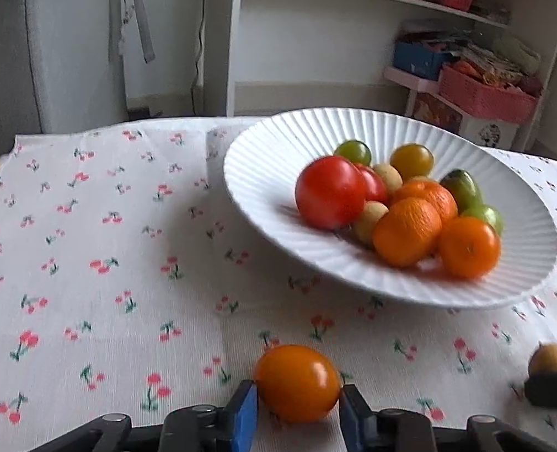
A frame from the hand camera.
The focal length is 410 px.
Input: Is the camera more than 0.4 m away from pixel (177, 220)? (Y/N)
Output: N.
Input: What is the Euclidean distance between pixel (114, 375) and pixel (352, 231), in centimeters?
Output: 15.3
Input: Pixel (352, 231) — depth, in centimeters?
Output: 23.9
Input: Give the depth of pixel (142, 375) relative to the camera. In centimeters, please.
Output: 17.0
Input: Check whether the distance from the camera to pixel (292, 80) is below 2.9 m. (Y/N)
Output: Y.
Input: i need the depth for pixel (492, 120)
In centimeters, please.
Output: 112.7
